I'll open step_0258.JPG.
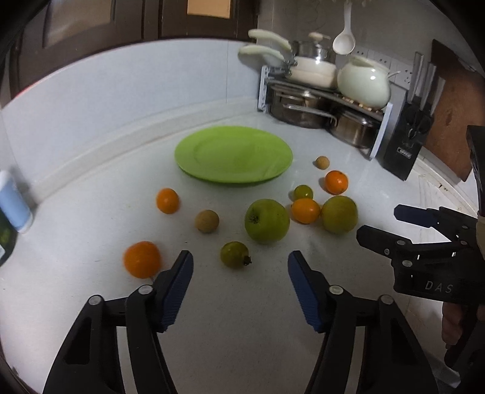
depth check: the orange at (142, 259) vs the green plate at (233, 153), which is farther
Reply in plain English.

Comparing the orange at (142, 259) with the green plate at (233, 153), the object at greater depth is the green plate.

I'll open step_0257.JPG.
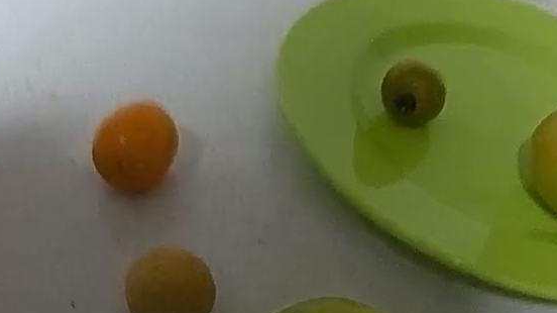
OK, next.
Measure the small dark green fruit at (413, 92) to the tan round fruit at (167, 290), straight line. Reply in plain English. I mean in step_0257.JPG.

The estimated distance from the tan round fruit at (167, 290) to the small dark green fruit at (413, 92) is 13.7 cm.

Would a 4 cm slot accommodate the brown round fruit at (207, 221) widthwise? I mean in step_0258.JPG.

yep

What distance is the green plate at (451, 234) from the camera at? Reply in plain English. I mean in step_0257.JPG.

The z-distance from the camera to the green plate at (451, 234) is 22.0 cm.

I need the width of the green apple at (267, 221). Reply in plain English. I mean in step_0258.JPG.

A gripper closing on the green apple at (267, 221) needs an opening of about 5.0 cm.

